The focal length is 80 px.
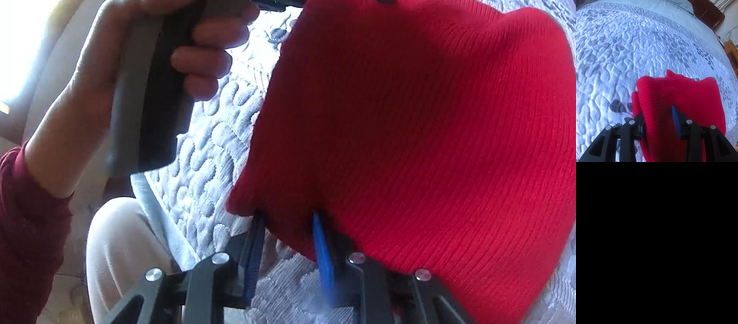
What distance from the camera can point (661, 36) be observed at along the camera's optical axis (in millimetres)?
268

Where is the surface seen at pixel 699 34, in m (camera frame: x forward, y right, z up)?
(0.546, 0.364, 0.410)

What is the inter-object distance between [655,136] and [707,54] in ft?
1.71

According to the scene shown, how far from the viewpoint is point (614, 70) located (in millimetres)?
138

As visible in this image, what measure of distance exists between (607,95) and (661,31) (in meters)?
0.30

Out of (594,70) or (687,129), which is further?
(594,70)

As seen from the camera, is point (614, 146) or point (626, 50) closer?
point (614, 146)

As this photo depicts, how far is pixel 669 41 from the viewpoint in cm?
27.5

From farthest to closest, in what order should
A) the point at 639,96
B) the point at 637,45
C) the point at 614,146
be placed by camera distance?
1. the point at 637,45
2. the point at 639,96
3. the point at 614,146

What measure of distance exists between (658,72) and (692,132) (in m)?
0.15

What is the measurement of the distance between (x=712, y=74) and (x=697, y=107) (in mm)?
280

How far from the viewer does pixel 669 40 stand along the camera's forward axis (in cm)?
28.4

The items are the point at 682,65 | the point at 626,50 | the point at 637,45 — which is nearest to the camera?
the point at 626,50

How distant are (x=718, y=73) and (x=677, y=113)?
0.47 meters

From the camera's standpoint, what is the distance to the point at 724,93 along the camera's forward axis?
1.074 feet

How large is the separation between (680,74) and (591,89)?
0.20 m

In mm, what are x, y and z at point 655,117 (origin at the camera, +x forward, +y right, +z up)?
(92, -2, -45)

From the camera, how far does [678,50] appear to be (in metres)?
0.28

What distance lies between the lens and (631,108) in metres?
0.12

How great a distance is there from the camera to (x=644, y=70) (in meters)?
0.17

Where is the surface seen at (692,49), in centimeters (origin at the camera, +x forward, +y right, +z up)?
(34.8, 17.2, 15.5)

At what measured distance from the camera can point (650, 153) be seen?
8.1 centimetres
